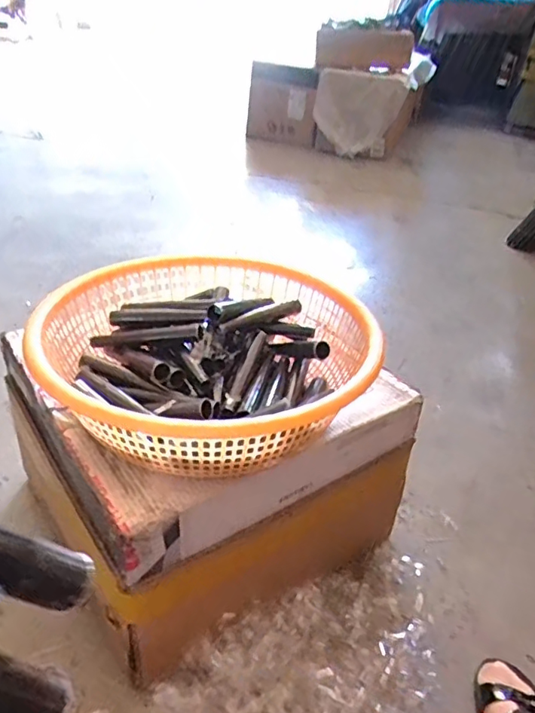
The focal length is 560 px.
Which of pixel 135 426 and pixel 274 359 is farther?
pixel 274 359

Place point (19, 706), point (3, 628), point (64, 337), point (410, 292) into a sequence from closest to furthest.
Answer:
point (19, 706)
point (64, 337)
point (3, 628)
point (410, 292)

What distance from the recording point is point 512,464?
3.775 ft

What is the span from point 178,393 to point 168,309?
0.13 meters

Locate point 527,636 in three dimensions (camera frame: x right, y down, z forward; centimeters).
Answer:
(38.5, 41.4, 82.5)

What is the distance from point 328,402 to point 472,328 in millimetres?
1176

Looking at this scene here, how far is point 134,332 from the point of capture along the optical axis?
744 mm

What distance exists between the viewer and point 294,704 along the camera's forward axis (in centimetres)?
67.9

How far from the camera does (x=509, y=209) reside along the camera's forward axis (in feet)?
8.15

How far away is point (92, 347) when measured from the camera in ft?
2.43

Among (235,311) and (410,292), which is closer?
(235,311)

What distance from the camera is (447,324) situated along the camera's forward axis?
63.47 inches

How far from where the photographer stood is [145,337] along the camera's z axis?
2.435ft

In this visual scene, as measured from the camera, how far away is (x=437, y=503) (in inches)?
39.29

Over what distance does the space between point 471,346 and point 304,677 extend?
3.571 ft

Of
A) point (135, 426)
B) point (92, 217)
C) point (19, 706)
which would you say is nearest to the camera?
point (19, 706)

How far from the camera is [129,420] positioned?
19.97 inches

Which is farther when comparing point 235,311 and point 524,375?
point 524,375

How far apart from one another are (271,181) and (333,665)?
2.11 meters

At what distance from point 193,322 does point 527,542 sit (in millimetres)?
681

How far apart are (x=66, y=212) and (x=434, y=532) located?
1669 mm

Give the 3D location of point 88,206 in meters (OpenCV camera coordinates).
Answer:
(-0.647, -0.544, 2.018)

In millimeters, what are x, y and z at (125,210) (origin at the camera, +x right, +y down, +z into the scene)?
(-522, -535, 2050)
